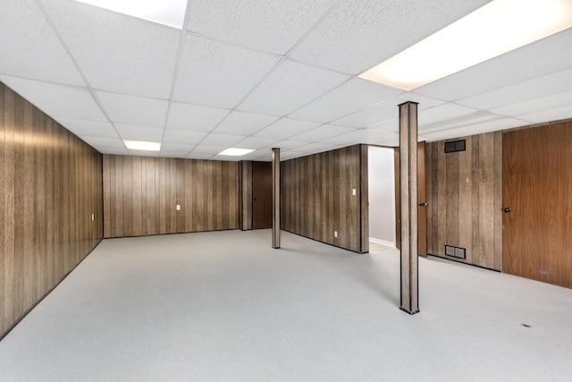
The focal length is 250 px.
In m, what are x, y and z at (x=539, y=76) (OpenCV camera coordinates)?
(2.02, -0.91, 2.02)

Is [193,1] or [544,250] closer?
[193,1]

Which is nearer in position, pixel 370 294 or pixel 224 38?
pixel 224 38

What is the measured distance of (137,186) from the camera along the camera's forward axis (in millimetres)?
6844

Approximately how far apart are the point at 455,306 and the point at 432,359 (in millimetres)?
1130

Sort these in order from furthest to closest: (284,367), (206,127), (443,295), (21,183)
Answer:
(206,127) > (443,295) > (21,183) > (284,367)

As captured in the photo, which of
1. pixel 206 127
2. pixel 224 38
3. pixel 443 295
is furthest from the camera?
pixel 206 127

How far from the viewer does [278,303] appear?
2.87 metres

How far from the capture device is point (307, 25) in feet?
4.61

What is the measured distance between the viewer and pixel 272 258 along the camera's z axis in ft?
15.5

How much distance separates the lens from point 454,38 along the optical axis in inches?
64.3

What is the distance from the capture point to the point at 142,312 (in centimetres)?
265

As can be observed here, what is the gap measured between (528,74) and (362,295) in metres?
2.63

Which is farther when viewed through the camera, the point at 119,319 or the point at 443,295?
the point at 443,295

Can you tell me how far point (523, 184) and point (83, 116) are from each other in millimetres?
6079

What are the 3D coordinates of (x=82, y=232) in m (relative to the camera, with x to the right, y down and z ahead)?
(-3.66, 0.74, 4.56)

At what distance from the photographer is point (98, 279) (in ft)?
11.9

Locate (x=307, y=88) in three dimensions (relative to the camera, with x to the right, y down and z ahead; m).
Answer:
(0.19, -0.91, 2.25)

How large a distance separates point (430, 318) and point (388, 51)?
248cm

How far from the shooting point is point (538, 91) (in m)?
2.34

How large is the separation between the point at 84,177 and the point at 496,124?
6911 millimetres

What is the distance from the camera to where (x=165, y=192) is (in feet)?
23.6

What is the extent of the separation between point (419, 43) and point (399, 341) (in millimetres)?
2320
